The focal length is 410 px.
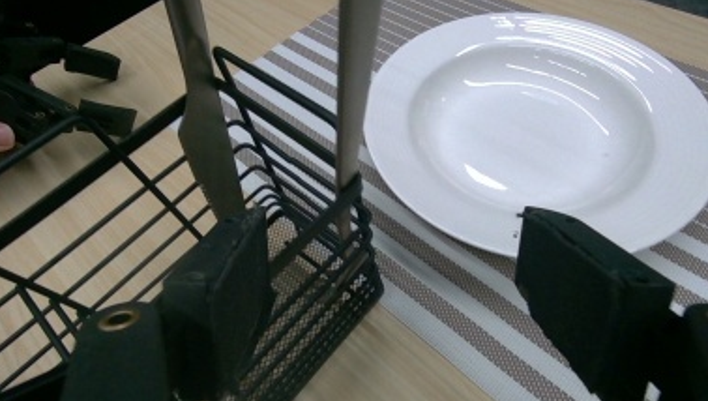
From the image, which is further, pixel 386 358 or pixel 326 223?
pixel 386 358

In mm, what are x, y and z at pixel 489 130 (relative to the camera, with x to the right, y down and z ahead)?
(96, -50, 287)

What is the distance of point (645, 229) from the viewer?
20.7cm

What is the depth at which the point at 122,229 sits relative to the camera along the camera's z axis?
0.924ft

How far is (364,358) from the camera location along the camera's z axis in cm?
21.9

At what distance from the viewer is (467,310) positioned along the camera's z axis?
8.93 inches

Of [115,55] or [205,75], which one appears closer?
[205,75]

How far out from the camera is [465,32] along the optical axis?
310mm

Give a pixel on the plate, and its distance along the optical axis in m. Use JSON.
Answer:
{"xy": [542, 122], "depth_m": 0.285}

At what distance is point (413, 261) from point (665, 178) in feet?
0.491

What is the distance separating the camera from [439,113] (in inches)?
11.66

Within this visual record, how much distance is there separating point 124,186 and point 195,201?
0.061 m

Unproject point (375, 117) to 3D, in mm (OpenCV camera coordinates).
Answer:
(14, -55, 268)

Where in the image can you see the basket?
(270, 216)

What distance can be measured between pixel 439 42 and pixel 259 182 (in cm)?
17.0

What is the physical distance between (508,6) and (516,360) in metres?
0.318

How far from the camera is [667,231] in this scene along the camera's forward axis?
0.203m

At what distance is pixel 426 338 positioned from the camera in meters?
0.221

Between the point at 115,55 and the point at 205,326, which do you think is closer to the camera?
the point at 205,326
